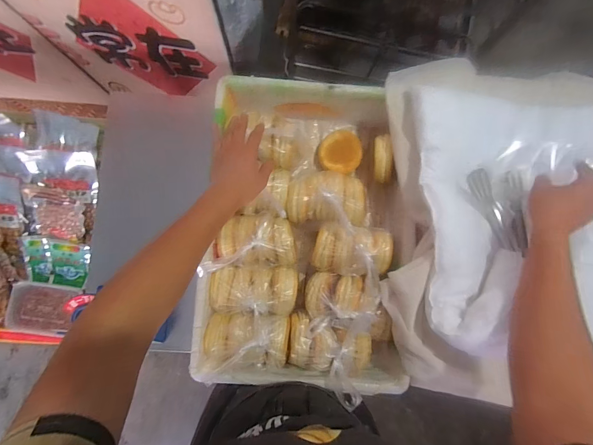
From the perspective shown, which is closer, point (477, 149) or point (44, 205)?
point (477, 149)

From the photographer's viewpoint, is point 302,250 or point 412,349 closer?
point 412,349

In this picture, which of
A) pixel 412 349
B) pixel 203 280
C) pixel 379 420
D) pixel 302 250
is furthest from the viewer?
pixel 379 420

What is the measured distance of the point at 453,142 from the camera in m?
0.582

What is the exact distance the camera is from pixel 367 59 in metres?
1.268

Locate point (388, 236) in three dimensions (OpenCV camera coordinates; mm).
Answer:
(189, 28, 628)

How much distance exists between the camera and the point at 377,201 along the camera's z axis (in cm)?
73.2

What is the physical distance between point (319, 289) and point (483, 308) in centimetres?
28.0

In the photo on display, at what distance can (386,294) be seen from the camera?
57.1cm

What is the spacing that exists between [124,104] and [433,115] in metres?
1.065

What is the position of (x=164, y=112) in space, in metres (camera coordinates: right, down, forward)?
(-0.515, -0.429, 1.195)

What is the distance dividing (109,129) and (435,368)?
1275 mm

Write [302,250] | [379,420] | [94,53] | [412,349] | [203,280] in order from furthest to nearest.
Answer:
1. [379,420]
2. [94,53]
3. [302,250]
4. [203,280]
5. [412,349]

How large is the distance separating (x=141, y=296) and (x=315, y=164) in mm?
487

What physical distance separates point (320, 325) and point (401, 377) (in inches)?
7.00

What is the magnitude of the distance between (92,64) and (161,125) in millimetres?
317

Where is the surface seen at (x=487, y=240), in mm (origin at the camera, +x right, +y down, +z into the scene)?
(344, 33, 551)

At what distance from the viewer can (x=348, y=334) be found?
23.11 inches

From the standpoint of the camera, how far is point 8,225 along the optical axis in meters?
0.775

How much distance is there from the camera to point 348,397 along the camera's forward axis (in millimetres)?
529

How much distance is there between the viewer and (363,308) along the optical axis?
0.602 meters

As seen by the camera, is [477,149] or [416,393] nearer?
[477,149]

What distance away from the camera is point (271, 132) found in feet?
2.069
